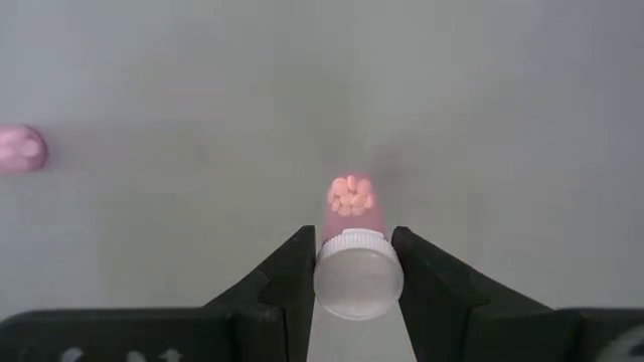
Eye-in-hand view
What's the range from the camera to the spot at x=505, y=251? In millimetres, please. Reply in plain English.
The spot at x=505, y=251 has a depth from the camera of 179 mm.
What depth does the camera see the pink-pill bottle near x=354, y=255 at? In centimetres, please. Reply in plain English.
In this image, the depth of the pink-pill bottle near x=354, y=255 is roughly 8.8 cm.
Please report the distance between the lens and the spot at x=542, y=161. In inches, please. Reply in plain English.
Along the camera's viewing axis, the spot at x=542, y=161 is 6.6 in out.
